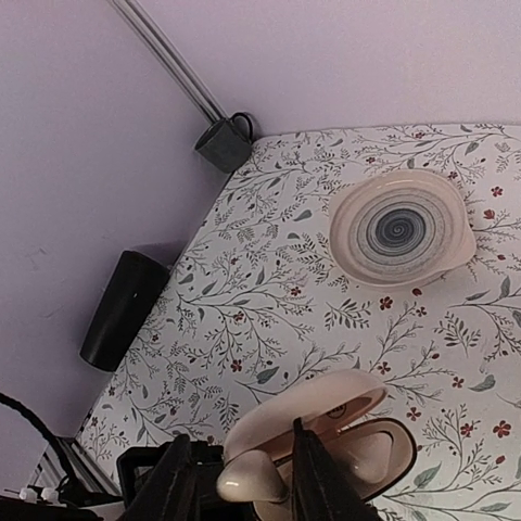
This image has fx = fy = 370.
**Question:** narrower than 11 cm, the black cylinder?
**Answer:** yes

**Question:** Which is nearer in depth, the black cylinder or the lid at (x=330, y=401)?
**Answer:** the lid

**Question:** How far is it from the black cylinder at (x=137, y=282) over to the lid at (x=330, y=401)? (Unit: cm)
**Answer:** 55.9 cm

